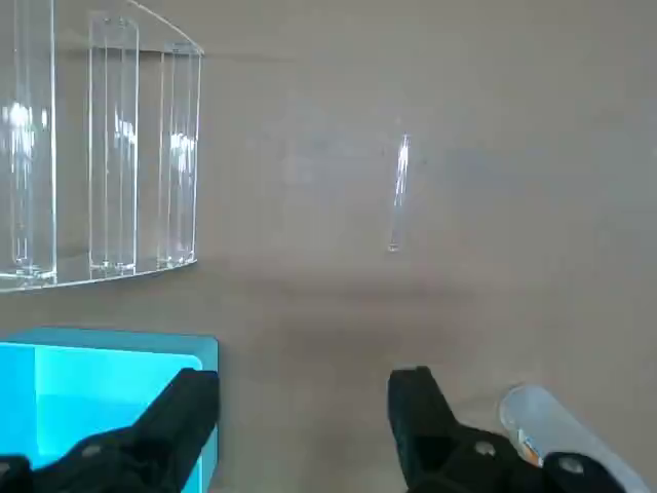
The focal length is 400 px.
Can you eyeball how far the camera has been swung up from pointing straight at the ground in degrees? 7 degrees
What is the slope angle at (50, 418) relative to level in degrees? 0 degrees
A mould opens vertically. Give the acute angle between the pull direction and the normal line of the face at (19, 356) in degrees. 86 degrees
